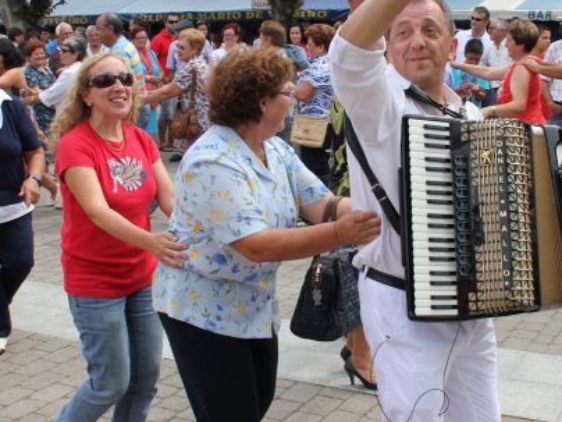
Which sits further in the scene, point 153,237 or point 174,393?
point 174,393

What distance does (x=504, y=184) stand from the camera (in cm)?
291

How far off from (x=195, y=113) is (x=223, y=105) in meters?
8.41

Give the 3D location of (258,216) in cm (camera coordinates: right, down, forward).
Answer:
(-7, 2, 311)

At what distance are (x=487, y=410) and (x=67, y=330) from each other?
12.1 feet

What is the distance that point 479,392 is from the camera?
10.6 ft

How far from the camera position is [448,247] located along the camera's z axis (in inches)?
113

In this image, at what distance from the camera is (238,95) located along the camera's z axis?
3.26 m

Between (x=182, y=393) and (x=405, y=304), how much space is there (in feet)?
8.12

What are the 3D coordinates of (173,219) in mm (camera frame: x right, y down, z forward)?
(-377, 29, 3410)

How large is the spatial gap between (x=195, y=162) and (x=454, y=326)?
986 mm

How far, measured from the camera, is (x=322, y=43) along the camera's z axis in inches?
367

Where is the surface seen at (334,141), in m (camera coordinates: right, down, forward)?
(0.30, -0.39, 5.46)

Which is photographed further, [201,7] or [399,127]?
[201,7]

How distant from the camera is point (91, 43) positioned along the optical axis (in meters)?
11.5

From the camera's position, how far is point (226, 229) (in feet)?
10.2

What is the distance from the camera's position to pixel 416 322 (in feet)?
9.93

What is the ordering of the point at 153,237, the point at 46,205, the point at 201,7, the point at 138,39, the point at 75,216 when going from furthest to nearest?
the point at 201,7
the point at 138,39
the point at 46,205
the point at 75,216
the point at 153,237

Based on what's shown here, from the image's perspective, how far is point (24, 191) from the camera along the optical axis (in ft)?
18.6

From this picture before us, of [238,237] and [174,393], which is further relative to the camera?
[174,393]

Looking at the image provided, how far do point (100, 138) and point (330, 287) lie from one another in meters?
1.14

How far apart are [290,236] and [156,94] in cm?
607

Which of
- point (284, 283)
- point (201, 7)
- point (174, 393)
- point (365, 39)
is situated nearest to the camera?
point (365, 39)
